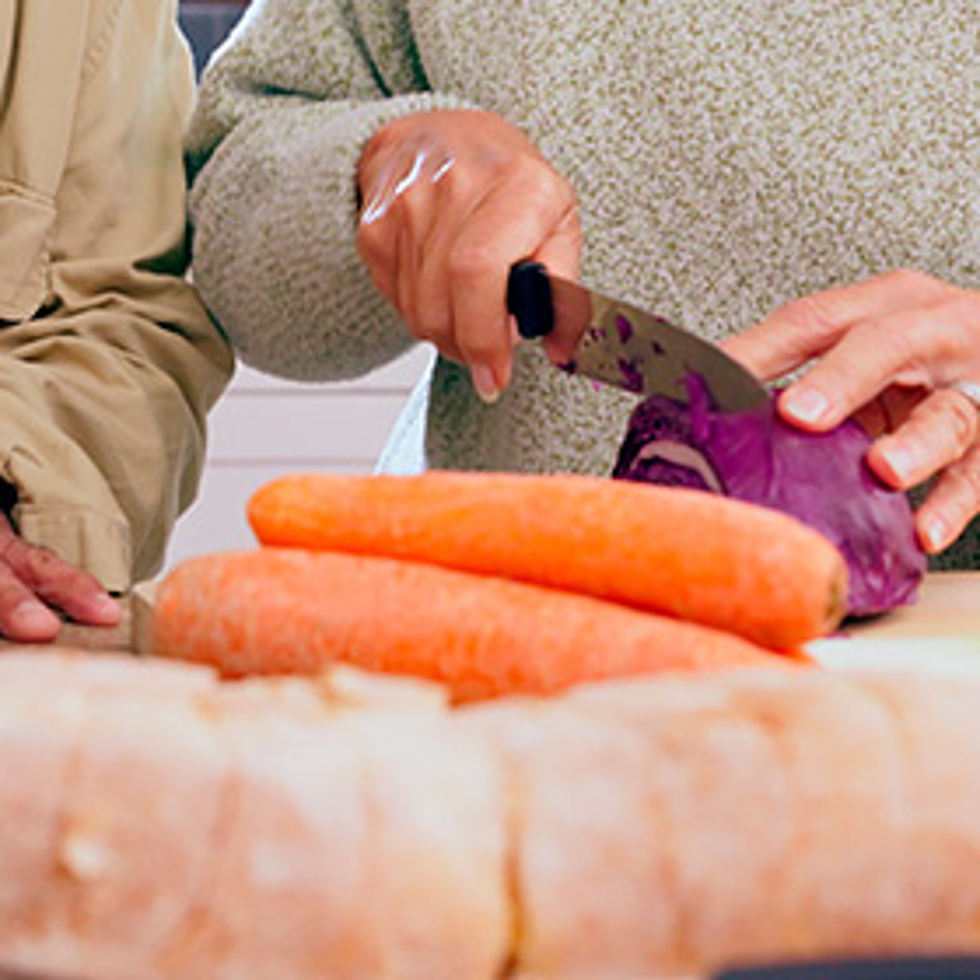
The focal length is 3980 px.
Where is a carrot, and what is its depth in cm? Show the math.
Pixel: (414, 624)
Opposite edges: (162, 600), (782, 659)
Size in pixels = √((782 - 162)² + (659 - 600)²) = 623 px
Real size ≈ 20.3 cm
Distance from the camera = focal length · real size / size in pixels = 3980 · 20.3 / 623 = 129.7 cm
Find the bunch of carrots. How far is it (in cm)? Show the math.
Pixel: (505, 582)
Opposite edges: (162, 589), (841, 582)
Size in pixels = √((841 - 162)² + (589 - 582)²) = 679 px
Real size ≈ 22.2 cm
Distance from the camera = focal length · real size / size in pixels = 3980 · 22.2 / 679 = 130.1 cm
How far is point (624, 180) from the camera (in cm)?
195.7
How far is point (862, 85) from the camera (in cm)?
190.2
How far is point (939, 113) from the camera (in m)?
1.890
